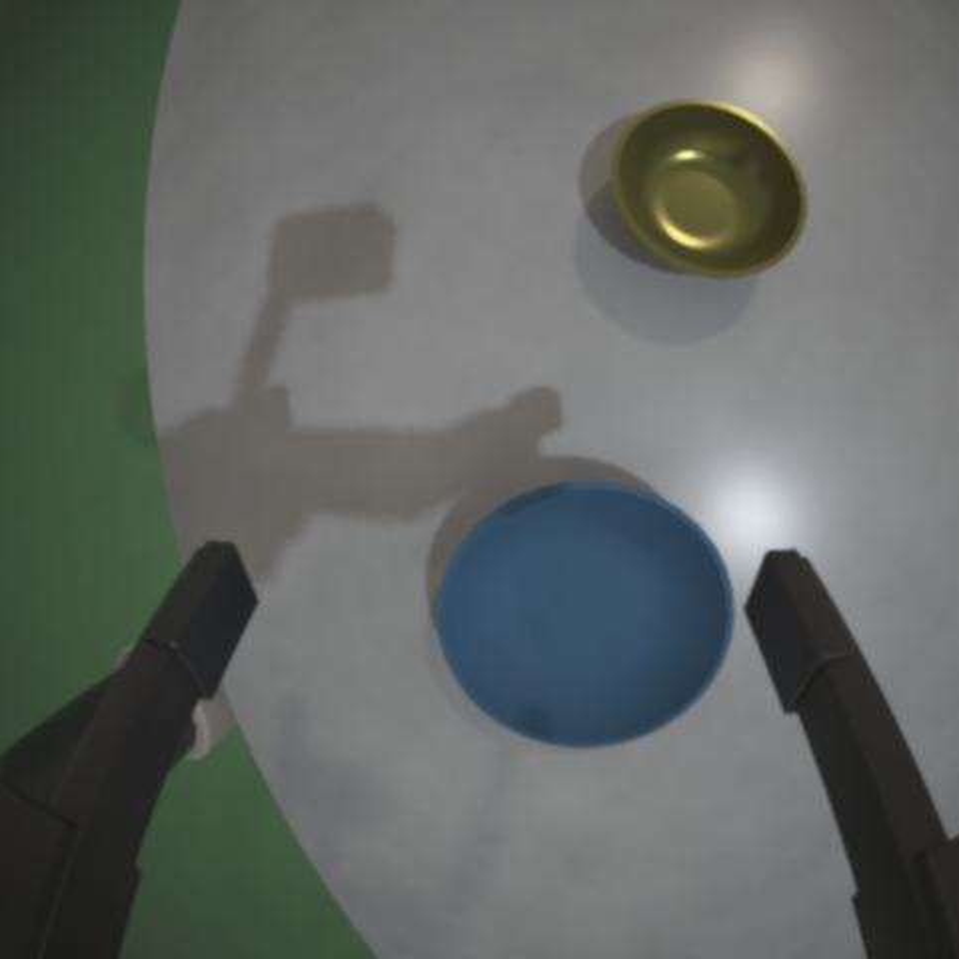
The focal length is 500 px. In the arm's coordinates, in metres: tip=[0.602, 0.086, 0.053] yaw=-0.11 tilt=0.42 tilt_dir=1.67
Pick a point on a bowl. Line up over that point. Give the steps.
Bowl: pixel (586, 614)
Where the gripper would land: (535, 491)
Error right in the image ~ 0.022 m
Error up in the image ~ -0.061 m
Image right, in the arm's axes = (cos(yaw), sin(yaw)) = (cos(-0.11), sin(-0.11)) = (0.994, -0.110)
Image up, in the arm's axes = (-sin(yaw), cos(yaw)) = (0.110, 0.994)
Move = error right * image right + error up * image up = 0.022 * (0.994, -0.110) + (-0.061) * (0.110, 0.994) = (0.015, -0.063) m
Target = tip + move = (0.602, 0.086) + (0.015, -0.063) = (0.617, 0.023) m
Length of the move = sqrt(0.015**2 + (-0.063)**2) = 0.065 m
Lined up to begin with (within 0.02 m)? 0.065 >= 0.02, so no
